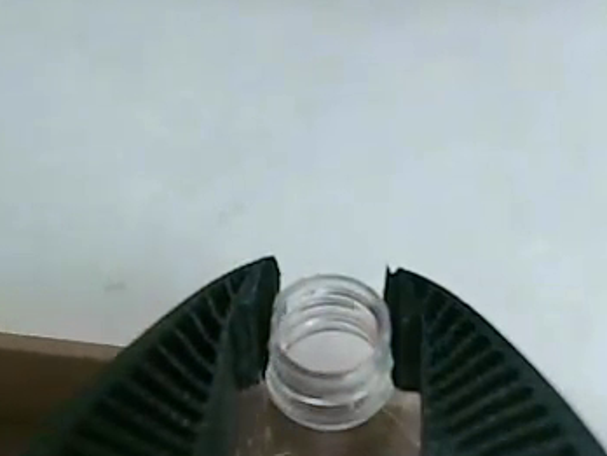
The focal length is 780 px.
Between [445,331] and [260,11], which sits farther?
[260,11]

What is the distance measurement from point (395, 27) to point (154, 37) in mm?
99

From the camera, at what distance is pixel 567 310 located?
24.8 cm

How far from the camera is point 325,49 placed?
31.6cm

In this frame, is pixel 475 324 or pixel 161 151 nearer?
pixel 475 324

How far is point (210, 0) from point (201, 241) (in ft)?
0.40

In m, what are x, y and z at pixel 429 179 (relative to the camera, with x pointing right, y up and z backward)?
(0.045, 0.017, -0.279)

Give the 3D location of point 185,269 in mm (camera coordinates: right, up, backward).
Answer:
(-38, -14, -261)

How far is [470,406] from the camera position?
0.10 meters

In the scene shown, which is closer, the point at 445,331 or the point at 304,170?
the point at 445,331

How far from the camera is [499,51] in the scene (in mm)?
313

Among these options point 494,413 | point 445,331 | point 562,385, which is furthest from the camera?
point 562,385

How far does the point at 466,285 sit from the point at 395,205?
3.9 cm

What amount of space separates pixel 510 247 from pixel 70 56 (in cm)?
18.6

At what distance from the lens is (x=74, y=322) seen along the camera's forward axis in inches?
9.91

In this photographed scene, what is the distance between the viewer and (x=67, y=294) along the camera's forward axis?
257 millimetres

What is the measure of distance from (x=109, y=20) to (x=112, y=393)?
256 mm

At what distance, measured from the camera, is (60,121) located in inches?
11.77

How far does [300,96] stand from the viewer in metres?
0.30

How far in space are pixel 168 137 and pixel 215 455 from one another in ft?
0.66

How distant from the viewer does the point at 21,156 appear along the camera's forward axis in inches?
11.41

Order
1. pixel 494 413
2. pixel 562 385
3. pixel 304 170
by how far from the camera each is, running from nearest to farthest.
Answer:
pixel 494 413 < pixel 562 385 < pixel 304 170

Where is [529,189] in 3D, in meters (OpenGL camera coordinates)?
(0.080, 0.014, -0.274)
